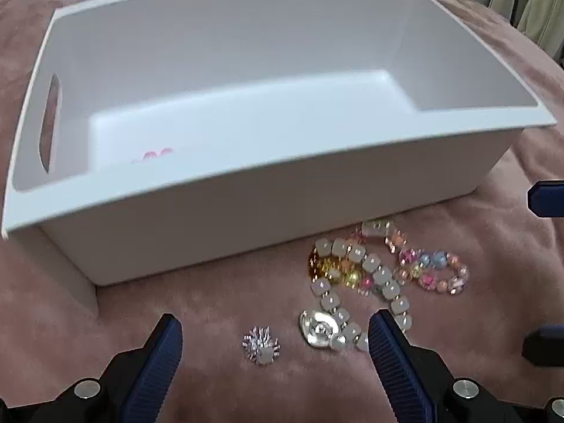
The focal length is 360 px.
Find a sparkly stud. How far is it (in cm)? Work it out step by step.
Pixel: (261, 345)
Opposite edges: (248, 332), (274, 360)
Apparent span = √((274 - 248)² + (360 - 332)²) = 38 px
Physical span ≈ 2.0 cm
Depth = focal length × physical span / apparent span = 360 × 2.0 / 38 = 18.9 cm
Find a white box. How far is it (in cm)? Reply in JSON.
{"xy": [268, 222], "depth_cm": 18.6}
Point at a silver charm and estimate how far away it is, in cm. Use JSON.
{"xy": [319, 328], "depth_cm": 19.2}
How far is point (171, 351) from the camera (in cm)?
10.6
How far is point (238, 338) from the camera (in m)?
0.186
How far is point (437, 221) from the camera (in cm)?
23.3
